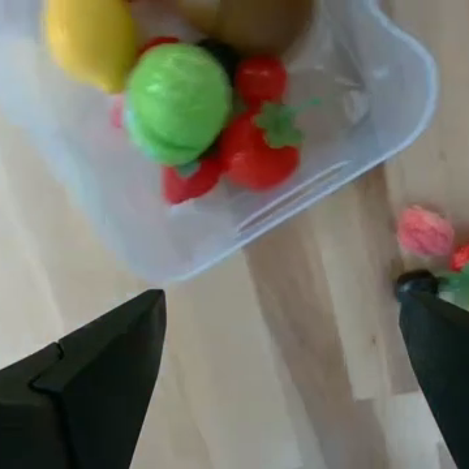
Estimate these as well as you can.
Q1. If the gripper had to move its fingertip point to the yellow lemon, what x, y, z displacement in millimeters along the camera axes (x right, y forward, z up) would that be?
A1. (-85, 79, 112)

